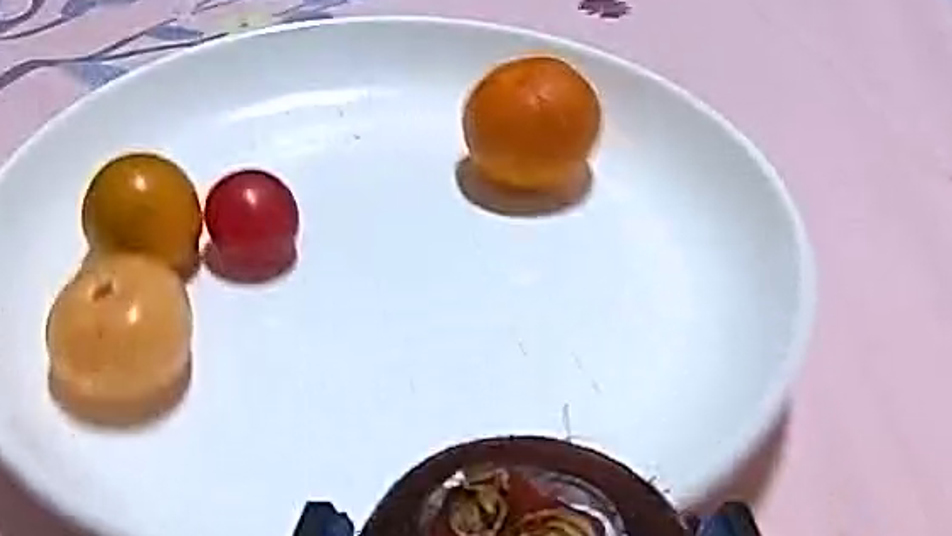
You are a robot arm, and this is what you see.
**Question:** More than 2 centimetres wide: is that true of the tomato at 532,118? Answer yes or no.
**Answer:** Yes

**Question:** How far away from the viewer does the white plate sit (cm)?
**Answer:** 31.8

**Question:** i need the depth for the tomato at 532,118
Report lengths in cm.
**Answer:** 34.4

